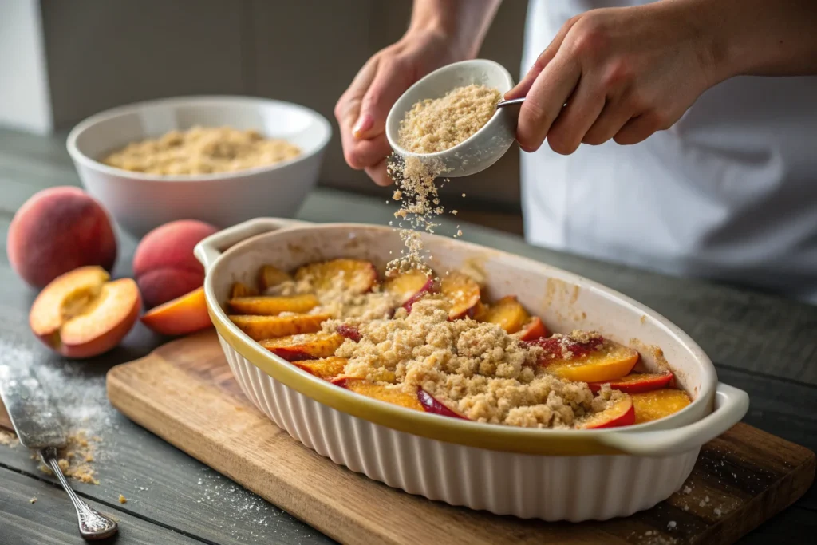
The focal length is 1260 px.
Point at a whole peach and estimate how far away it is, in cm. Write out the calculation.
Pixel: (59, 235)
Opposite edges: (6, 250), (109, 220)
Span in pixels = √((109 − 6)² + (250 − 220)²) = 107 px
Real span ≈ 7.9 cm
Distance from the camera = focal length × real span / span in pixels = 1260 × 7.9 / 107 = 93.0 cm
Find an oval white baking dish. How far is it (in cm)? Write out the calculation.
Pixel: (461, 443)
Opposite edges: (207, 304), (698, 451)
Span in pixels = √((698 − 207)² + (451 − 304)²) = 513 px
Real span ≈ 27.7 cm
Distance from the camera = focal length × real span / span in pixels = 1260 × 27.7 / 513 = 68.0 cm
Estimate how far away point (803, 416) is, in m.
0.795
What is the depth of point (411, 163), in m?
0.750
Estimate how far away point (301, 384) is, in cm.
68.8
